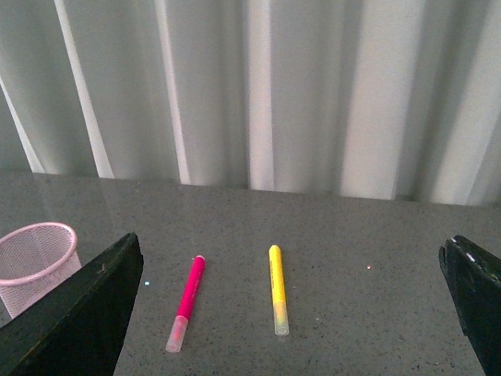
**fingers -> the pink pen: lateral, vertical, depth? (in mm)**
Head 90 millimetres to the left, 288 millimetres down and 212 millimetres forward.

